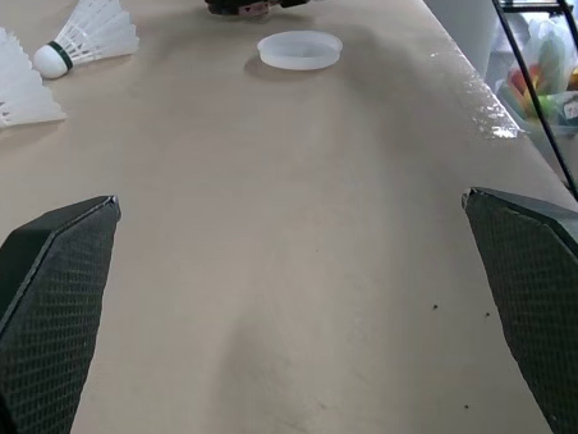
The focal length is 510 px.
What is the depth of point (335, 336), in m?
0.177
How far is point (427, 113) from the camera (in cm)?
32.9
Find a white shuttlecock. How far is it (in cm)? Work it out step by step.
Location: (99, 32)
Endpoints: (55, 78), (121, 11)
Size in the image = sqrt((121 - 55)^2 + (78 - 11)^2) = 94 px
True size ≈ 7.9 cm
Depth = focal length * true size / size in the image = 510 * 7.9 / 94 = 42.9 cm
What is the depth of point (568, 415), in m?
0.070
